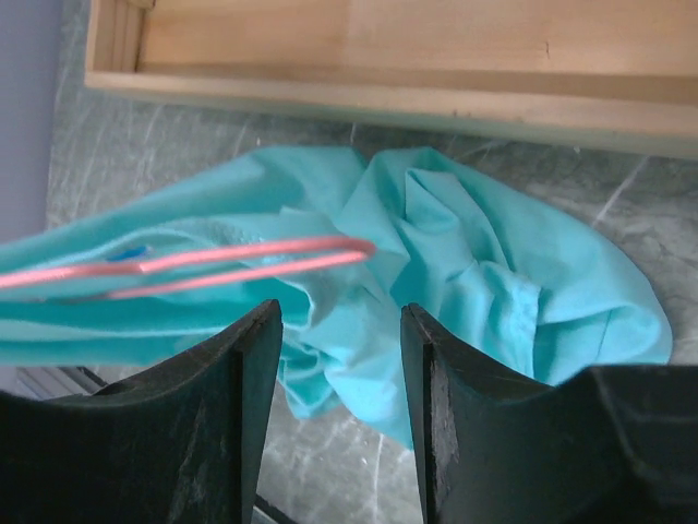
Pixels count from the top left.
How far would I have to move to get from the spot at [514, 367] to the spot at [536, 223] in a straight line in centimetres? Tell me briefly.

About 8.6 centimetres.

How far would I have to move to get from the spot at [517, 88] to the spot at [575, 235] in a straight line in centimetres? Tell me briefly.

About 9.8 centimetres.

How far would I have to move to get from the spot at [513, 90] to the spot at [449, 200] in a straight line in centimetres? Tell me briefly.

About 8.2 centimetres.

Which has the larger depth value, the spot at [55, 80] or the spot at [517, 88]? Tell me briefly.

Probably the spot at [55, 80].

